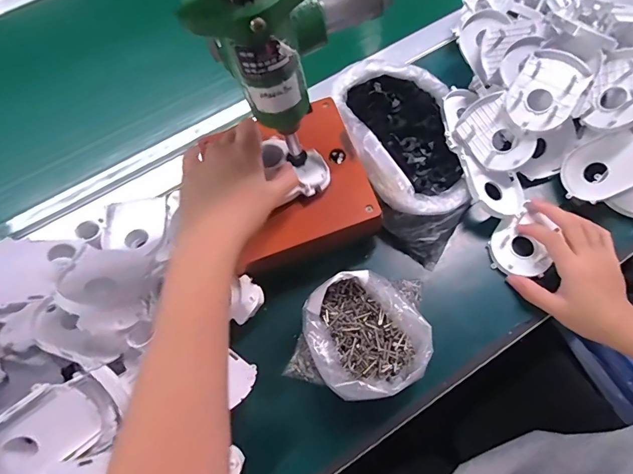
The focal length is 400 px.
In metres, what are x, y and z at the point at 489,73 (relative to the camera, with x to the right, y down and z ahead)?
(0.205, -0.194, 0.437)

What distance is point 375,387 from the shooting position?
1.101 ft

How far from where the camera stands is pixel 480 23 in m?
0.440

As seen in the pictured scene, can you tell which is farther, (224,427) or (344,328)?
(344,328)

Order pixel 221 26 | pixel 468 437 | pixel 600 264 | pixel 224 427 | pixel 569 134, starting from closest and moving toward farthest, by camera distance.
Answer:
1. pixel 221 26
2. pixel 224 427
3. pixel 600 264
4. pixel 569 134
5. pixel 468 437

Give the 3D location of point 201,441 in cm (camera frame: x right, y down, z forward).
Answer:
(-7.0, 12.7, 26.7)

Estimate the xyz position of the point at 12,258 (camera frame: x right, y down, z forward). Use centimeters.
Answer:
(-27.5, 1.7, 40.0)

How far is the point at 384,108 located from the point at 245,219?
24.2 centimetres

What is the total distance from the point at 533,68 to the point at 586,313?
248 millimetres

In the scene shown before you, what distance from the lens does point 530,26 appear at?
0.406 m

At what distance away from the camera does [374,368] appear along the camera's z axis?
0.351 metres

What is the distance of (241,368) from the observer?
401mm

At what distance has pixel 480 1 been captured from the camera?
0.468m

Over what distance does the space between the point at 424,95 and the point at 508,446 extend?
40.4 cm

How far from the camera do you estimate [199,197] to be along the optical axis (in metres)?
0.313

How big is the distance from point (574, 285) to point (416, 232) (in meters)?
0.158

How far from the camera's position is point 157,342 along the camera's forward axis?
27.8cm

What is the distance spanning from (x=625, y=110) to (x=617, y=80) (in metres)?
0.039

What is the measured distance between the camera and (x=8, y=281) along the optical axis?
1.273ft

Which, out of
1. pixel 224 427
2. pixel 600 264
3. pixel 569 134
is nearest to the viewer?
pixel 224 427

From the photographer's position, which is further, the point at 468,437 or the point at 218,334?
the point at 468,437

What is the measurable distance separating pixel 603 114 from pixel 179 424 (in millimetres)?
452

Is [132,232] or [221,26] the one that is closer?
[221,26]
